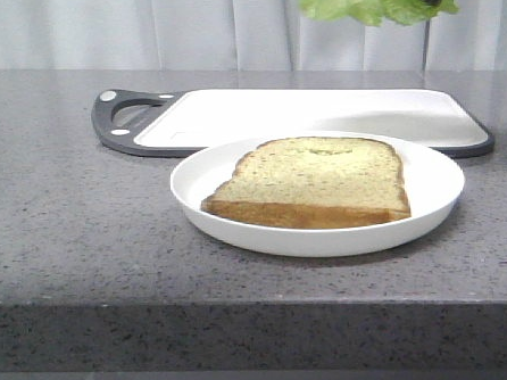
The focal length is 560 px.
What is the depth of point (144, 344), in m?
0.267
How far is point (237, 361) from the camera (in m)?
0.271
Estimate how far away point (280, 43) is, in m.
0.828
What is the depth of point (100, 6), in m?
0.831
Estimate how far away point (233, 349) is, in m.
0.268
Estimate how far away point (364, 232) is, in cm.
27.9
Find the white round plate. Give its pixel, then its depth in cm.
(435, 186), 37.7 cm
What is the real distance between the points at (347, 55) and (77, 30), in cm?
40.5
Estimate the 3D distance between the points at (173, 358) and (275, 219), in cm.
9.0
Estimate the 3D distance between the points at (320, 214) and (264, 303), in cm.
6.5
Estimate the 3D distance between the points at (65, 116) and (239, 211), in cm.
70.8
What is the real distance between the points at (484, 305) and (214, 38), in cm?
68.8
